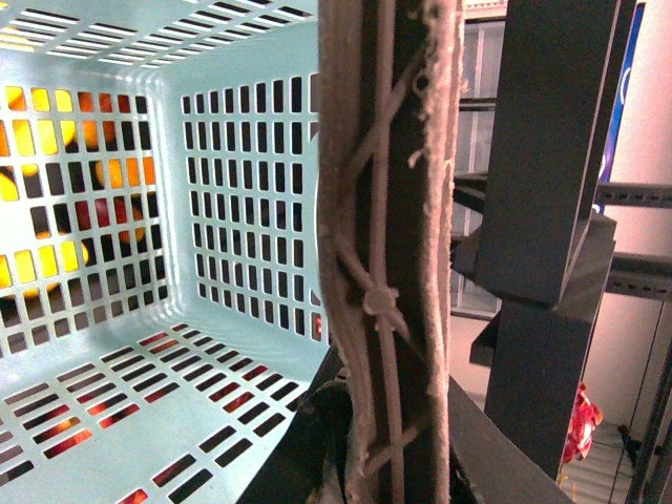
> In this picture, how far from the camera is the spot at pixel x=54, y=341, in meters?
Around 0.310 meters.
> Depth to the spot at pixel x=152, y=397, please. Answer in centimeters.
Around 29.5 centimeters.
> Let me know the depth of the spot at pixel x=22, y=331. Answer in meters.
Around 0.293 meters.
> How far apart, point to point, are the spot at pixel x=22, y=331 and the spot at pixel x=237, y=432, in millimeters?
Around 170 millimeters.
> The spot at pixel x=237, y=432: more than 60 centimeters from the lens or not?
No.
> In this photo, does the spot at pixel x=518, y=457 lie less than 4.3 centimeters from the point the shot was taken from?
No.
